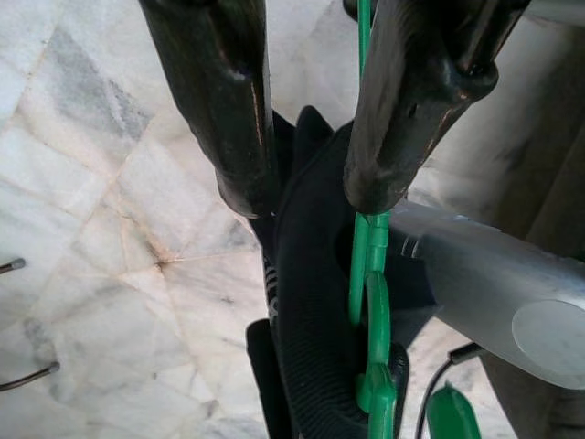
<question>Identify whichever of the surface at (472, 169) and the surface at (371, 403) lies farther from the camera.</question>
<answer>surface at (472, 169)</answer>
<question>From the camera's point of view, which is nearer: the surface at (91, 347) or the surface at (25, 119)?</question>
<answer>surface at (25, 119)</answer>
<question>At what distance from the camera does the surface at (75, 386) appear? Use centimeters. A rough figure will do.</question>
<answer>119</answer>
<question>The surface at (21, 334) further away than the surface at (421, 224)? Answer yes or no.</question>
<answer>Yes</answer>
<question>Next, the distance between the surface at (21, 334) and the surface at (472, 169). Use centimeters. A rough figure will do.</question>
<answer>134</answer>
